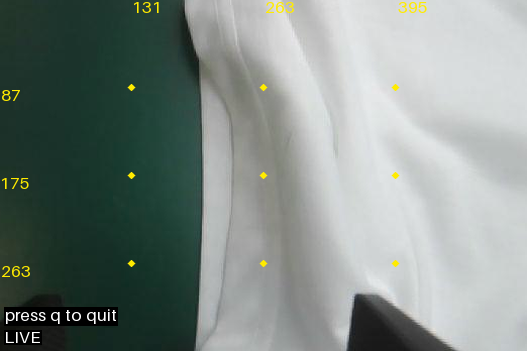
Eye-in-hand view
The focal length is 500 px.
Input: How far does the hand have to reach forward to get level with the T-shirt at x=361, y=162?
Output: 9.1 centimetres
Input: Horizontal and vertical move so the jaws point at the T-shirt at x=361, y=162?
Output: right 6.2 centimetres, up 1.4 centimetres
